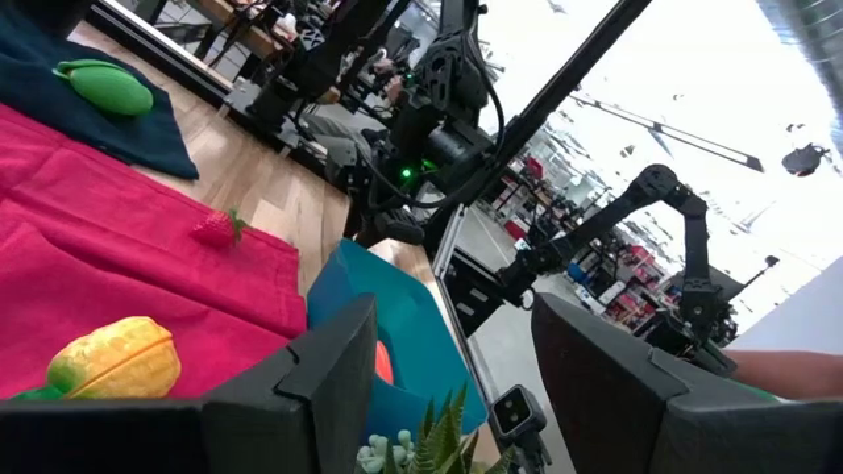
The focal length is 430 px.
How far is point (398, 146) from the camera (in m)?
0.501
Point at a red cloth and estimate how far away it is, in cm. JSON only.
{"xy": [103, 262], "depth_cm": 28.4}
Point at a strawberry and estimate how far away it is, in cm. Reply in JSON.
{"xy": [217, 231], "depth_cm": 38.5}
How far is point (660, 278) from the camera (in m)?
3.961
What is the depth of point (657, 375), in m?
0.065
